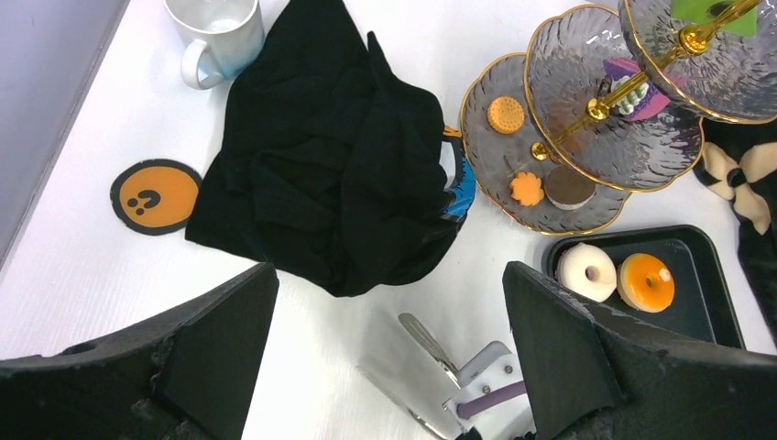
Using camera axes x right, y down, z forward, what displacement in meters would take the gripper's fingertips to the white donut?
(0.229, 0.042, 0.318)

